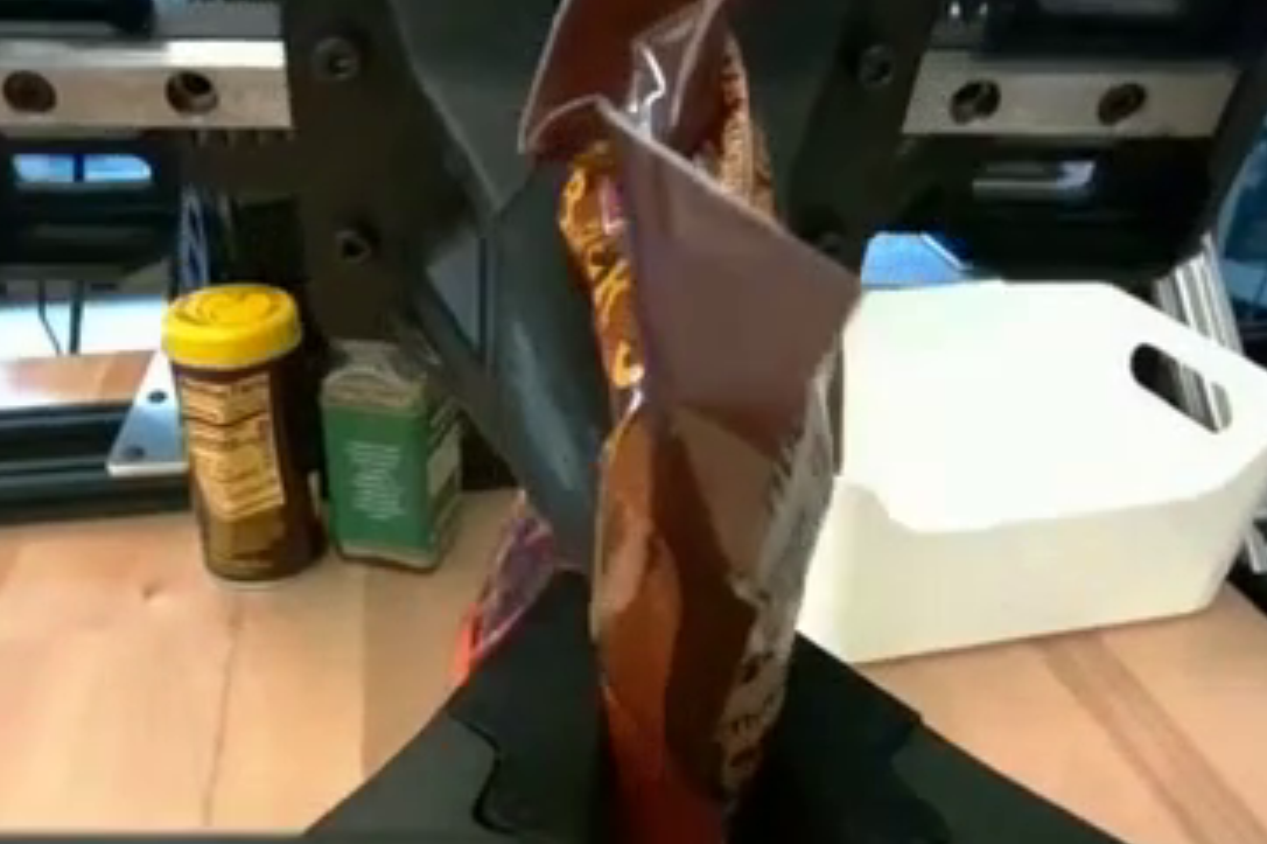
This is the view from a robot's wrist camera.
In the OpenGL convention, where the camera looks down the negative z axis, which object has the more negative z value, the packet @ column 719, row 299 or the yellow-capped spice jar? The yellow-capped spice jar.
Would moving the packet @ column 719, row 299 leftward in the camera view bring it horizontally closer to the yellow-capped spice jar? Yes.
So that the arms' paths don't cross, which object should the left-hand arm in the image handle, the packet @ column 719, row 299 or the yellow-capped spice jar? The yellow-capped spice jar.
